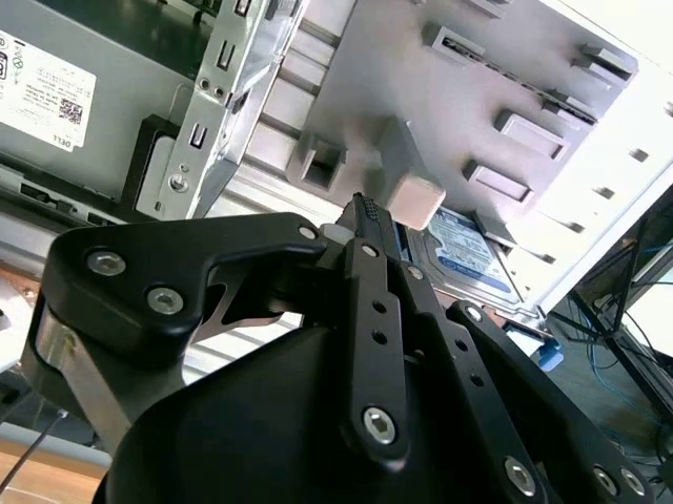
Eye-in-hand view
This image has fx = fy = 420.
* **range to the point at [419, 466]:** 6.8 cm
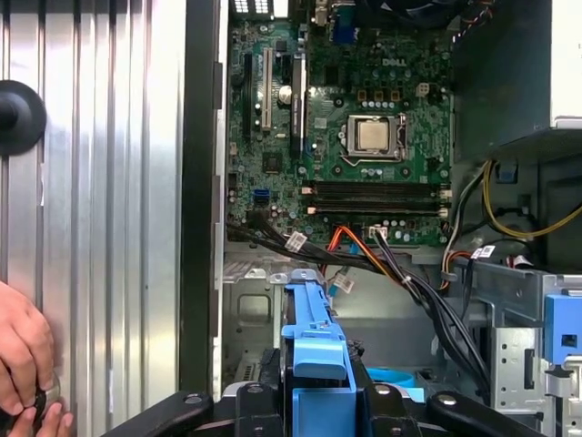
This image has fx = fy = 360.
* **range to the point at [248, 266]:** 33.5 cm
